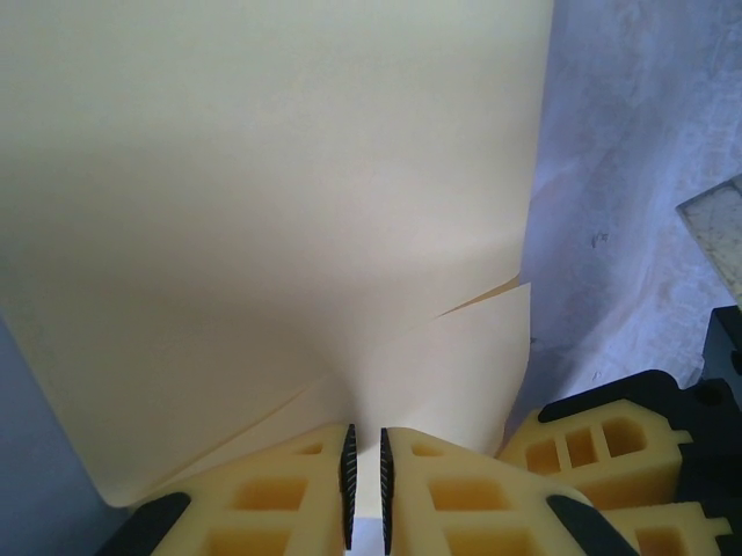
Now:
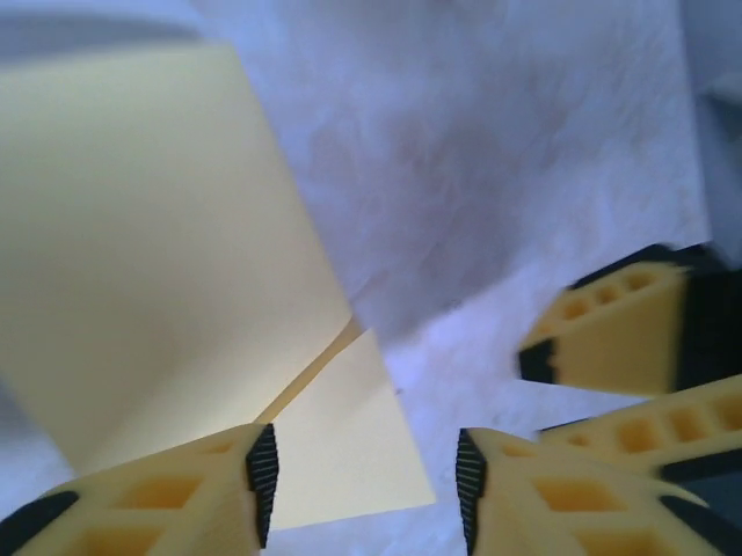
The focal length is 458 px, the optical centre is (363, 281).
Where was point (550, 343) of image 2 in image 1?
moved
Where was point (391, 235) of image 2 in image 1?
[575, 125]
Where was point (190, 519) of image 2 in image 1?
on the gripper
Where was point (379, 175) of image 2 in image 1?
[587, 26]
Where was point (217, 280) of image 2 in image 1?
[383, 148]
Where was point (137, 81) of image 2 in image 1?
out of view
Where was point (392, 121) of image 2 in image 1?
out of view
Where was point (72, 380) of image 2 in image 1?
[143, 303]
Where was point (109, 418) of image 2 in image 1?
[200, 374]
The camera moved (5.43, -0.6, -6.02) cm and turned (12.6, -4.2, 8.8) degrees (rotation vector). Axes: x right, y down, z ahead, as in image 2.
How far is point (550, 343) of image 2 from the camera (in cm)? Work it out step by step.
Same point in image 1: it moved, so can't triangulate
Estimated depth ≈ 16.9 cm
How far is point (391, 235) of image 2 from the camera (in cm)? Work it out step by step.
Same point in image 1: (575, 125)
Lens distortion: small
With the camera's turn undone = (575, 125) rotated by (-12.6, 4.2, -8.8) degrees = (585, 196)
Disparity in x = 585 - 391 = 194 px
Pixels from centre = 585 - 363 = 222 px
Depth = (focal length × move right - pixels from centre × move ahead) / disparity = (458 × 5.43 - 222 × (-6.02)) / 194 = (2486.94 - (-1336.44)) / 194 = 3823.38 / 194 = 19.7 cm
